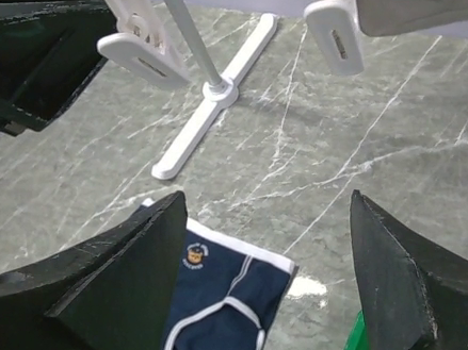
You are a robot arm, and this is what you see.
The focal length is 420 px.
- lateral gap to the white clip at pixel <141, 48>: 63 mm to the left
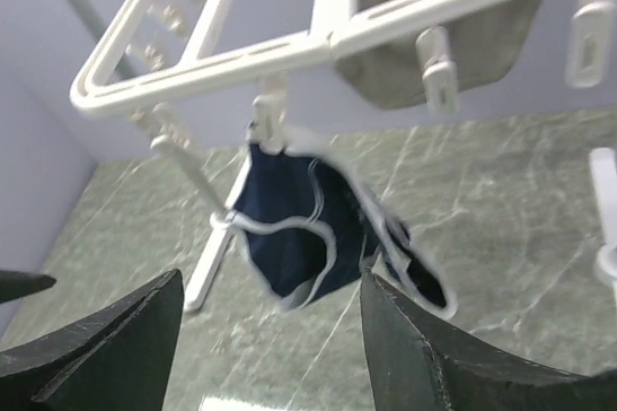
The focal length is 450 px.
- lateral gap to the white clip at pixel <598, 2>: 158 mm to the right
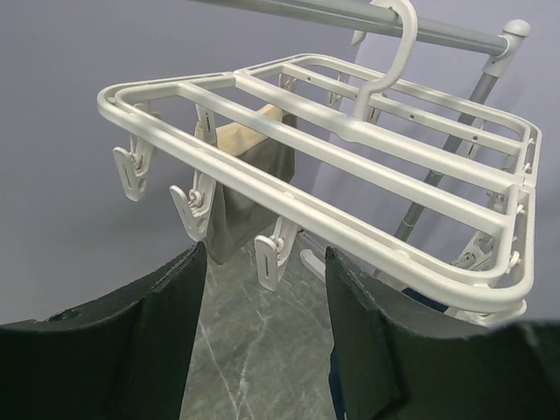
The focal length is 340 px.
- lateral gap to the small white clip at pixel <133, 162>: 109 mm to the left
